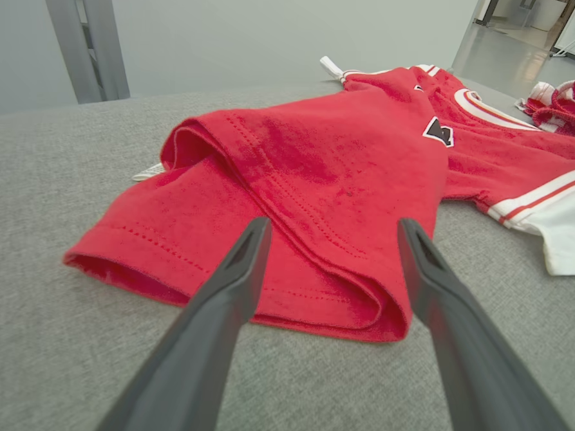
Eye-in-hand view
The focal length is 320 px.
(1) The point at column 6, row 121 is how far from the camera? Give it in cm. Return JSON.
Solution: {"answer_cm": 24}
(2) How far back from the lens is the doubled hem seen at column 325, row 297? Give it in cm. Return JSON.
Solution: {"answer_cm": 14}
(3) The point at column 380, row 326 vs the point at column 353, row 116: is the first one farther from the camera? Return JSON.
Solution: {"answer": false}
